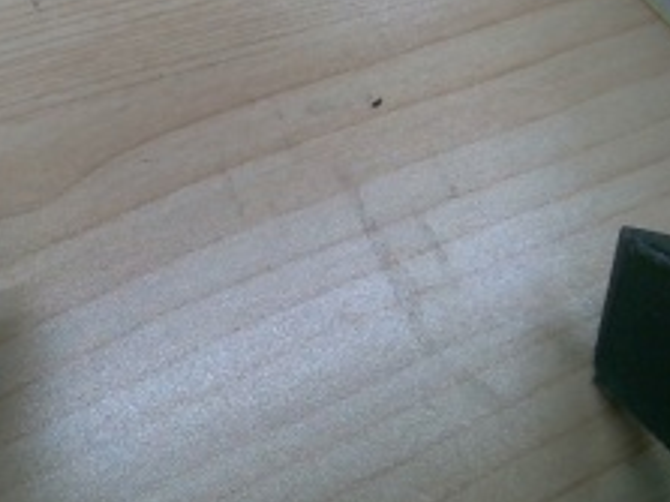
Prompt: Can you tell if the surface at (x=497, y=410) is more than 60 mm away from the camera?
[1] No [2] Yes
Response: [2]

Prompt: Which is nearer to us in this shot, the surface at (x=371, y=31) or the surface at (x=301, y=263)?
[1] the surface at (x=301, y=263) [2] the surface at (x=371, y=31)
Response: [1]

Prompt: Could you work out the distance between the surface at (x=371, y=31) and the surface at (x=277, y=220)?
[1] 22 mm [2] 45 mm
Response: [2]

